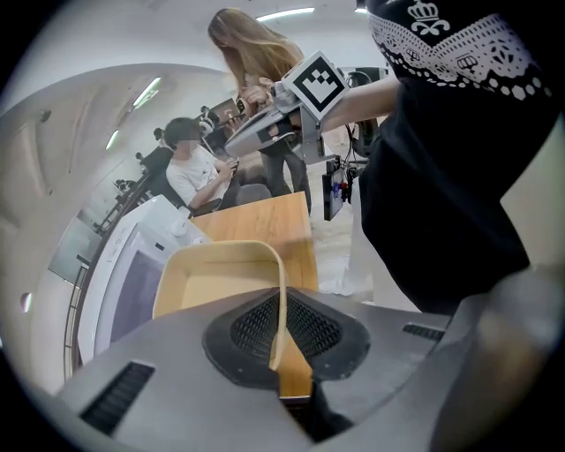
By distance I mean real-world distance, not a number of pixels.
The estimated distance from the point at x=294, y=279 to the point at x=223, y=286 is 191 millimetres.
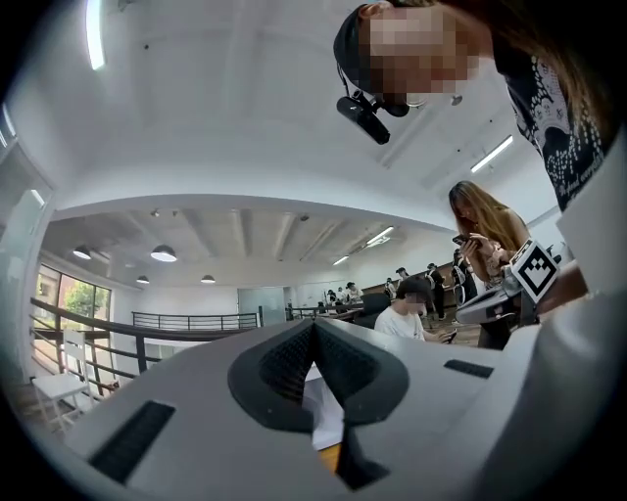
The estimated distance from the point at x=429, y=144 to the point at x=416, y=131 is 521 millimetres.
